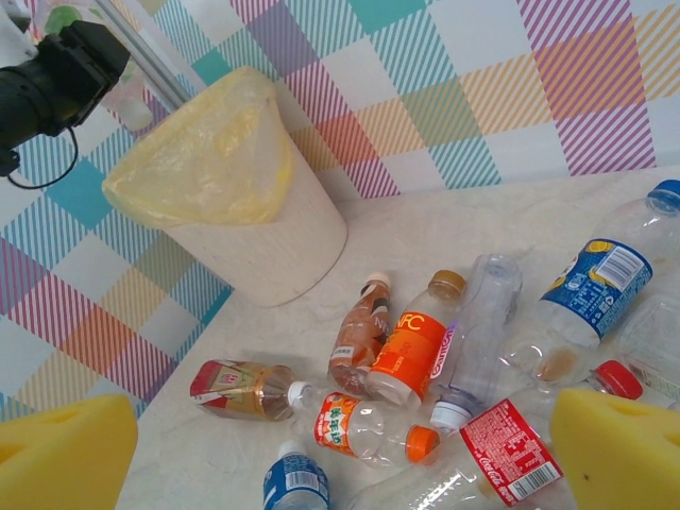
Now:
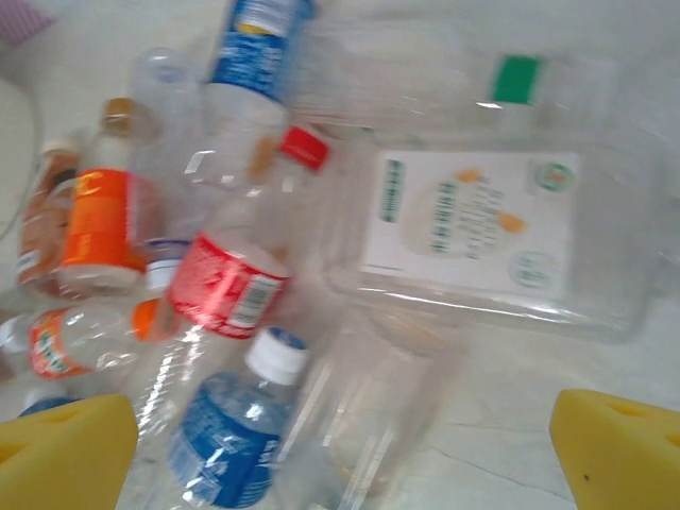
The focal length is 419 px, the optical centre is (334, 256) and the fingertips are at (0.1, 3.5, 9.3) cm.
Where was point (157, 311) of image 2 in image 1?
[444, 443]
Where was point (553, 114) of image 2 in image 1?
out of view
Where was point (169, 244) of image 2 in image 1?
[460, 393]
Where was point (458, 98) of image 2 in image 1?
out of view
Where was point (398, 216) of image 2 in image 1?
out of view
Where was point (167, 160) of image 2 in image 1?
[478, 331]
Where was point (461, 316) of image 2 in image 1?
out of view
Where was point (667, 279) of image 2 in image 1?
out of view
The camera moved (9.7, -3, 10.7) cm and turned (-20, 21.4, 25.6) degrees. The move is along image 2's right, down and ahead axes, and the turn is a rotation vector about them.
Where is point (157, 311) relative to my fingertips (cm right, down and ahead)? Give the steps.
Same point in image 1: (444, 443)
Lens distortion: small
Without the rotation = (444, 443) rotated by (20, -21.4, -25.6) degrees = (317, 260)
Shift in x = 317 − 157 = 160 px
Pixels from centre = 317 − 334 = -17 px
Depth = (focal length × move right − pixels from centre × move ahead) / shift = (419 × 9.7 − (-17) × 10.7) / 160 = (4064.3 − (-181.9)) / 160 = 4246.2 / 160 = 26.5 cm
Right of the camera = (x − centre x) × depth / focal length = (157 − 334) × 26.5 / 419 = -11.2 cm
Down from the camera = (y − centre y) × depth / focal length = (311 − 256) × 26.5 / 419 = 3.5 cm
From the fingertips = (right, down, depth) − fingertips = (-11.2, 3.5, 26.5) − (0.1, 3.5, 9.3) = (-11.3, 0.0, 17.2) cm
Between the fingers? no
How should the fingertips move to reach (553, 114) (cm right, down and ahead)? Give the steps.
Same point in image 1: out of view, so can't triangulate
Depth by eye ≈ 18.2 cm
Right of the camera ≈ 9.6 cm
Down from the camera ≈ -6.3 cm
From the fingertips = (right, down, depth) − fingertips = (9.6, -6.3, 18.2) − (0.1, 3.5, 9.3) = (9.5, -9.8, 8.9) cm
Between the fingers? no
